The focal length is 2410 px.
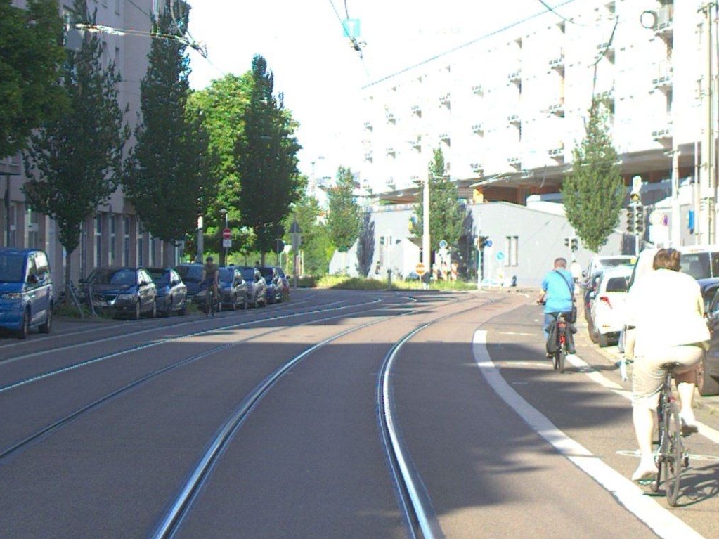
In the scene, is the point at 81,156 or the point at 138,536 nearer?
the point at 138,536

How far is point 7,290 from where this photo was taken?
50.3 m

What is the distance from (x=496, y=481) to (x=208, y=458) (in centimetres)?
258

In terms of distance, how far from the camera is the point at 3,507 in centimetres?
1473

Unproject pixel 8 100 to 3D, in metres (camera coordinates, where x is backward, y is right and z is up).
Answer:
(-47.05, -6.90, 3.31)

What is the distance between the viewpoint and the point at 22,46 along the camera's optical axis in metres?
48.2

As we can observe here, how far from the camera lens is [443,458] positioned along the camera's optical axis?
1868 centimetres

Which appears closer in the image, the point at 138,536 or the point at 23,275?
the point at 138,536

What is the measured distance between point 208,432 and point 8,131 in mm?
29531

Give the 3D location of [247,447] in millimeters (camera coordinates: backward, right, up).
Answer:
(-19541, -908, -1438)

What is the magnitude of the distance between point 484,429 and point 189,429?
274 cm

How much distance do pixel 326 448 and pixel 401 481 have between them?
2.95m

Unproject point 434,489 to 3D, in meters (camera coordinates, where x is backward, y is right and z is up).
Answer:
(-16.14, 0.50, -1.46)

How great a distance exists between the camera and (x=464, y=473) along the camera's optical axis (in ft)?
57.9

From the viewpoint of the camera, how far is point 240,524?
46.1 ft

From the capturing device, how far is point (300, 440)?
20.4m

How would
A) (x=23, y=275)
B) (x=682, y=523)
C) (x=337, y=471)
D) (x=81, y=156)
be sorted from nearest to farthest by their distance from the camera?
(x=682, y=523), (x=337, y=471), (x=23, y=275), (x=81, y=156)

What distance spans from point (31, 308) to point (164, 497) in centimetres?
3536

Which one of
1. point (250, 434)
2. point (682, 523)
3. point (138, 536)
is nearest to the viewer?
point (138, 536)

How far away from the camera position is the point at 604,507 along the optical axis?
15507mm

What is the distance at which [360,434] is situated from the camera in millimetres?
20930

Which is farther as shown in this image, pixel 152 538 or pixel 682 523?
pixel 682 523

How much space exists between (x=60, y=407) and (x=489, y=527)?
11.4m
